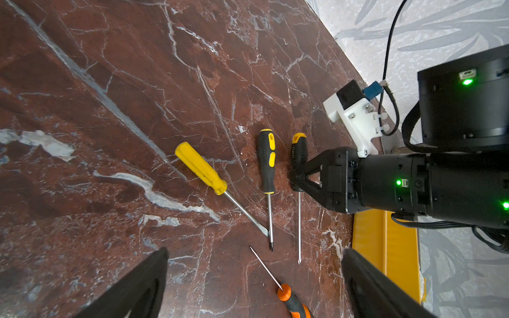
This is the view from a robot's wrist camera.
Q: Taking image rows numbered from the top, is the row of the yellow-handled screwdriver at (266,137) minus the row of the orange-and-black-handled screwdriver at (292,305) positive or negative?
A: negative
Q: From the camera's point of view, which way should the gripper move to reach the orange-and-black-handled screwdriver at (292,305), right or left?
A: right
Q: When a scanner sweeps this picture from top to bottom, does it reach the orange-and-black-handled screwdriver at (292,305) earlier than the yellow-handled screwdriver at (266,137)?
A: no
